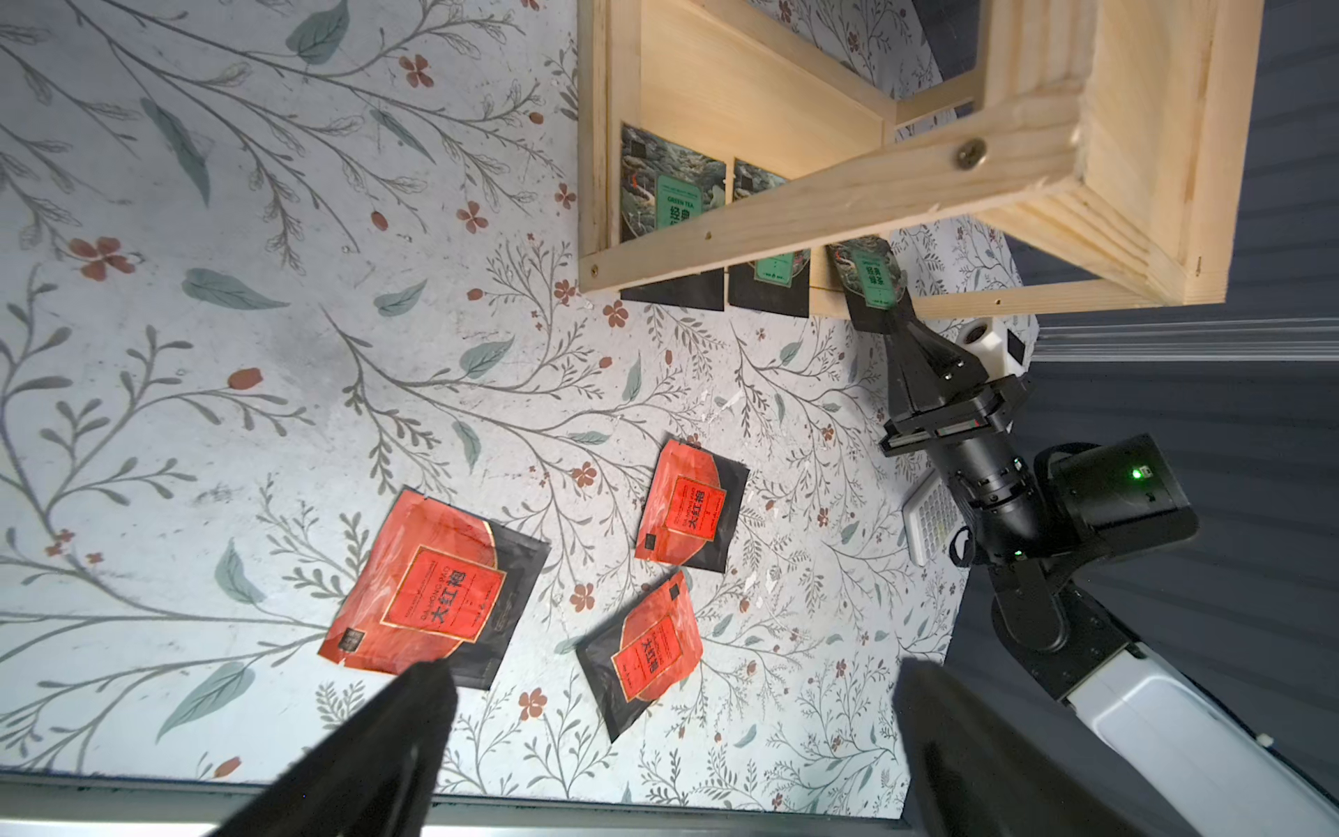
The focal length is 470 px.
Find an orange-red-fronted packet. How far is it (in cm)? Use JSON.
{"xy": [439, 597], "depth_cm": 24.2}
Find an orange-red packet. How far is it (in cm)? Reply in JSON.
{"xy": [690, 518], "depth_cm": 33.8}
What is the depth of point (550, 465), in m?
0.28
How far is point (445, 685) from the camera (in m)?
0.10
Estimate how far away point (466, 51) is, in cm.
23.2
